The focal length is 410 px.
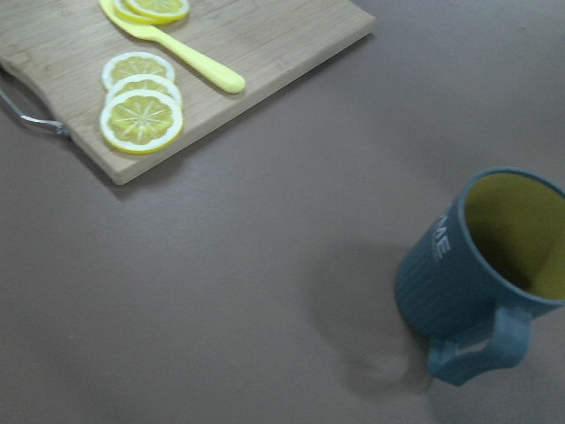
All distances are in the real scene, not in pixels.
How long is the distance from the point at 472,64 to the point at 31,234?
46.3 centimetres

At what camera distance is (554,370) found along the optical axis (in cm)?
28.0

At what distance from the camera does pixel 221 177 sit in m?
0.322

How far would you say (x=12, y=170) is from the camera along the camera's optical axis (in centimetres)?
29.4

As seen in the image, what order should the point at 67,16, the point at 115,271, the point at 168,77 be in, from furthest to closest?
the point at 67,16 > the point at 168,77 > the point at 115,271

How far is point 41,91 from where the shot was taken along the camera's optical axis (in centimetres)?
31.7

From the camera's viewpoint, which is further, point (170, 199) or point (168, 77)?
point (168, 77)

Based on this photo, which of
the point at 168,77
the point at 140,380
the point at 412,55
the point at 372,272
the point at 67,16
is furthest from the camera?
the point at 412,55

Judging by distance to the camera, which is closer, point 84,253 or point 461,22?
point 84,253

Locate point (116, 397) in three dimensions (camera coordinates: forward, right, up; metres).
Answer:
(0.228, -0.093, -0.102)

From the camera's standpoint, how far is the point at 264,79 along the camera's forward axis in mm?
366

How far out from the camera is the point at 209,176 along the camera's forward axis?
0.320 metres

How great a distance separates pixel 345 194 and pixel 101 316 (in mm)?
197

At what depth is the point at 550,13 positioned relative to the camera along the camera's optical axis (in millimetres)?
559

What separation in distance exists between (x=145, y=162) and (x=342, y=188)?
0.509ft

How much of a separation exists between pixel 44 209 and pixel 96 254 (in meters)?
0.052

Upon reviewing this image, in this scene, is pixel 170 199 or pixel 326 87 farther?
pixel 326 87

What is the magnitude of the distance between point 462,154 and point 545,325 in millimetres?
162

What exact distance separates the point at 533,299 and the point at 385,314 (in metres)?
0.105

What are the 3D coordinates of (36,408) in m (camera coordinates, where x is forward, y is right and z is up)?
(0.220, -0.133, -0.105)

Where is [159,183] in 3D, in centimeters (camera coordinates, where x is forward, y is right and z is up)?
(30.9, -9.3, 2.3)

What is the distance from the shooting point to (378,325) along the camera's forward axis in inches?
10.90

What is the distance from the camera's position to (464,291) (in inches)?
8.61
